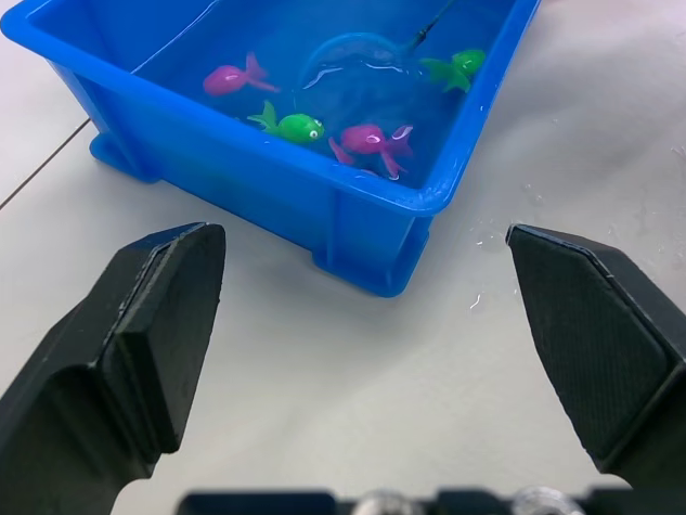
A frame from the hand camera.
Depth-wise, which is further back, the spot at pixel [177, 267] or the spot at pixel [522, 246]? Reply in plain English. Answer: For the spot at pixel [177, 267] versus the spot at pixel [522, 246], the deeper object is the spot at pixel [522, 246].
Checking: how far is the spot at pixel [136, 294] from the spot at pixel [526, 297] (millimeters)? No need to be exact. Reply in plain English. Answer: Taking depth into account, the spot at pixel [136, 294] and the spot at pixel [526, 297] are 76 millimeters apart.
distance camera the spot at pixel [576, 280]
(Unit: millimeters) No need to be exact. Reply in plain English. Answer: The estimated depth of the spot at pixel [576, 280] from the camera is 73 millimeters.
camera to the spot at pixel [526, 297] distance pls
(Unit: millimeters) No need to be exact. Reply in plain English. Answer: The spot at pixel [526, 297] appears at a camera distance of 92 millimeters.
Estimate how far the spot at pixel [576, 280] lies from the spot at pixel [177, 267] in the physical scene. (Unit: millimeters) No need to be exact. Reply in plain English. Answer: The estimated distance from the spot at pixel [576, 280] to the spot at pixel [177, 267] is 67 millimeters.
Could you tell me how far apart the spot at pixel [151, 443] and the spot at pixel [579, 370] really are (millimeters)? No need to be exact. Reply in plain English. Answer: From the spot at pixel [151, 443] to the spot at pixel [579, 370] it is 72 millimeters.
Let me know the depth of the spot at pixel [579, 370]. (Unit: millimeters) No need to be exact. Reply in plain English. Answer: The spot at pixel [579, 370] has a depth from the camera of 73 millimeters.
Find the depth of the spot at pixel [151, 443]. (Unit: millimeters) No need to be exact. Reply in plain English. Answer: The spot at pixel [151, 443] lies at roughly 66 millimeters from the camera.
